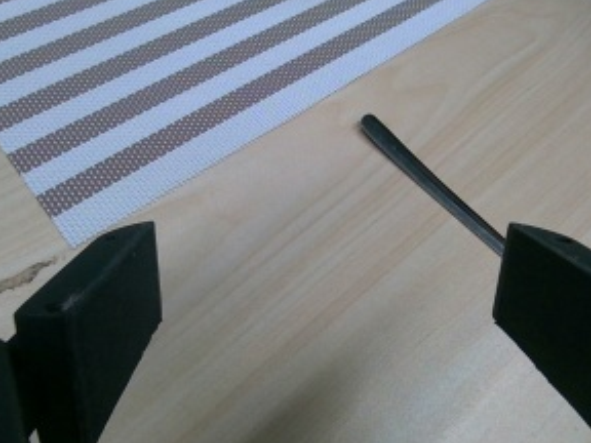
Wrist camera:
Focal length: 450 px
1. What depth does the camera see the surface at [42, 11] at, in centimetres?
20.1
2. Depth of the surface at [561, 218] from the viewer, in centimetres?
18.6
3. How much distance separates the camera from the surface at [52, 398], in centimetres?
6.4
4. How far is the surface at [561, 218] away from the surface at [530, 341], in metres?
0.117
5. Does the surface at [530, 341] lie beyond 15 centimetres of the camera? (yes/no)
No
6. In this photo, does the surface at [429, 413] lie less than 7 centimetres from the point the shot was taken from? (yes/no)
No
